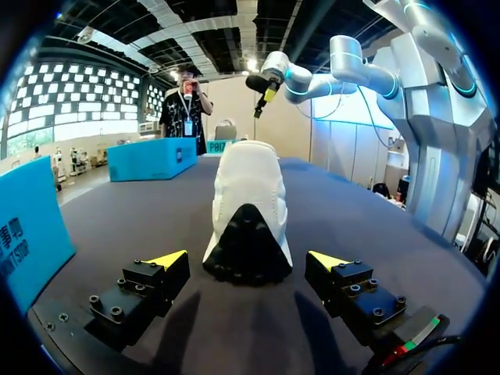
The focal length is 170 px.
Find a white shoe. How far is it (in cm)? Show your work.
Location: (247, 250)
Endpoints: (212, 206), (287, 217)
Span in the image = √((287 - 212)² + (217 - 206)²) = 76 px
Actual span ≈ 6.0 cm
Distance = focal length · actual span / span in the image = 170 · 6.0 / 76 = 13.4 cm
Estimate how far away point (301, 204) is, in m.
0.325
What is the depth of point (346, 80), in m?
0.398
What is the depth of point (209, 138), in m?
1.936
